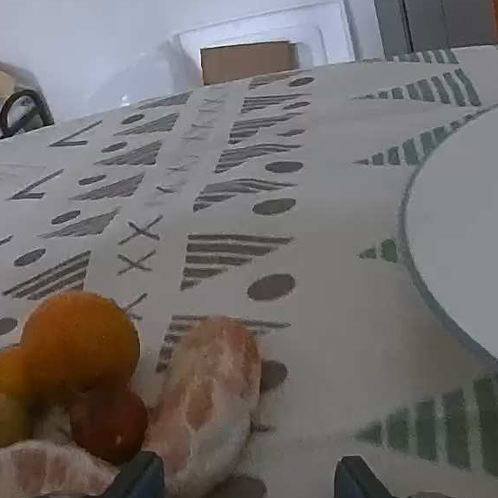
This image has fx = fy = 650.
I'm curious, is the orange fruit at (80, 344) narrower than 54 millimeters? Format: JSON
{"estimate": true}

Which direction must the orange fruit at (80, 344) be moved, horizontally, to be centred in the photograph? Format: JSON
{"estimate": "right"}

